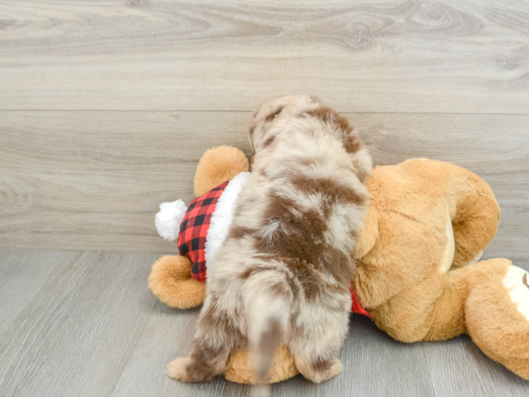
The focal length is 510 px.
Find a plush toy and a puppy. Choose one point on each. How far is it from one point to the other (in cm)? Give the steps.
Plush toy: at (389, 264), depth ≈ 50.5 cm
Puppy: at (286, 246), depth ≈ 45.1 cm
Difference across the image ≈ 10.2 cm
Depth difference = 50.5 - 45.1 = 5.4 cm
Straight-line distance = √(difference across the image² + depth difference²) = √(10.2² + 5.4²) = 11.5 cm
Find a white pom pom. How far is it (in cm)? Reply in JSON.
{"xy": [170, 219], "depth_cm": 61.3}
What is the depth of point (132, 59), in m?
0.611
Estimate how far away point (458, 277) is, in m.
0.558
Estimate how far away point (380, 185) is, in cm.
53.0
